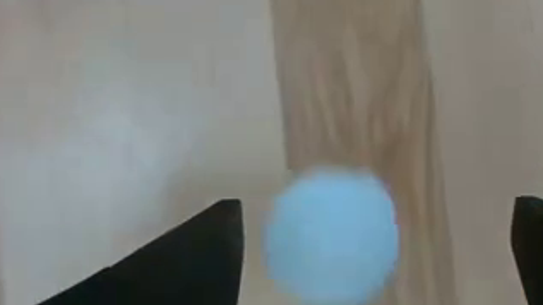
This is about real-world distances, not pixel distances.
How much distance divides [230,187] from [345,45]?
5.5 cm

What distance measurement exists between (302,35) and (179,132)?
0.153 ft

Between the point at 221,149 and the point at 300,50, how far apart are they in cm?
3.8

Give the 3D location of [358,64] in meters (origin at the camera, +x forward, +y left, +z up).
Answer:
(0.164, -0.027, 0.027)

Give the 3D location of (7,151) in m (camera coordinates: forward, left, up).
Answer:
(0.172, 0.077, 0.001)

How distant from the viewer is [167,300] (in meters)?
0.073

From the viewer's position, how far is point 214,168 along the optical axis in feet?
0.552

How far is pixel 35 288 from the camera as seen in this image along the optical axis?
0.173 metres

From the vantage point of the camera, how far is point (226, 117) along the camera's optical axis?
167 mm

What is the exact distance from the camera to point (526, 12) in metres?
0.160

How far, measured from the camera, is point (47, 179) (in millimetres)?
171

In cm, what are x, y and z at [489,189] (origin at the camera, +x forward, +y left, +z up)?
(16.3, -6.6, -1.1)

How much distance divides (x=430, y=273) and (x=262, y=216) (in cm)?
5.3

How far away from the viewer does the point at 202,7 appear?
0.547ft

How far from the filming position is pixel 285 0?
0.542 feet

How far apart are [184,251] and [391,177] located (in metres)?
0.095

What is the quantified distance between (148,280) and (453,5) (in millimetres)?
128

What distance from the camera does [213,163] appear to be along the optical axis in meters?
0.168
